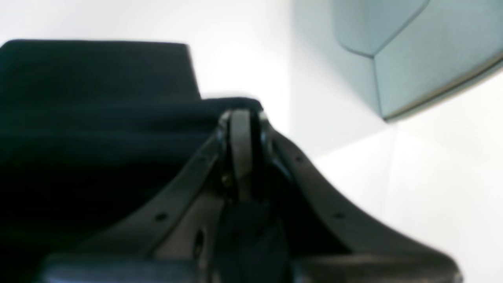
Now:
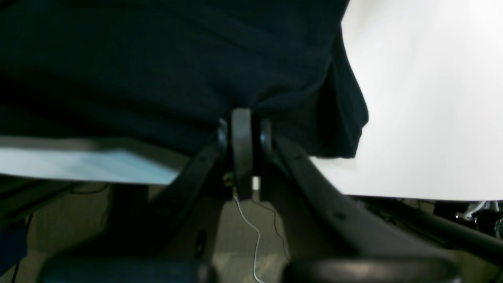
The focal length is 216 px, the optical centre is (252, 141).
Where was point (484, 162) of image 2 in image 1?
out of view
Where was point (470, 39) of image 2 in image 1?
out of view
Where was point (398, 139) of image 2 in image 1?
out of view
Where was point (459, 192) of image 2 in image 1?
out of view
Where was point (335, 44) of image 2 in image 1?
out of view
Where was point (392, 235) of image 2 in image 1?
on the gripper
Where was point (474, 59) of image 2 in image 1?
out of view
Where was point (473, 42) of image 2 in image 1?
out of view
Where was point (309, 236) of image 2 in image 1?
on the gripper
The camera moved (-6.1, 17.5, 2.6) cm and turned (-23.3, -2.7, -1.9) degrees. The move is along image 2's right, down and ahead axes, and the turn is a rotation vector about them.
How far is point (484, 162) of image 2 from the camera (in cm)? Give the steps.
In image 1: out of view, so can't triangulate
Depth by eye ≈ 23.4 cm
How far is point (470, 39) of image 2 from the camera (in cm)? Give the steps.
In image 1: out of view, so can't triangulate
Depth by eye ≈ 21.8 cm
